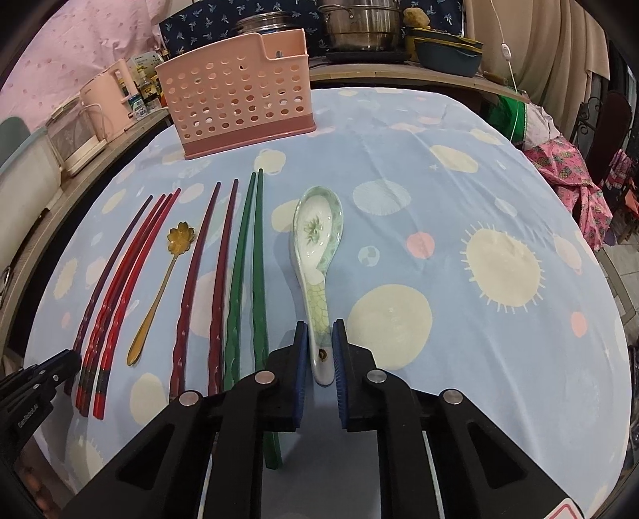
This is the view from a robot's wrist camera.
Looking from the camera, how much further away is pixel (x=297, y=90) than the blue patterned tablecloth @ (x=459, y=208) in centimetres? 7.3 centimeters
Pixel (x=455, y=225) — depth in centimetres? 15.9 centimeters
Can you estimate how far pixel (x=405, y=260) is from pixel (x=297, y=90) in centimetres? 24.4 centimeters
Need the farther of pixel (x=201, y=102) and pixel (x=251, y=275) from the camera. pixel (x=201, y=102)
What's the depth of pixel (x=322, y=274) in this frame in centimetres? 14.5 centimeters
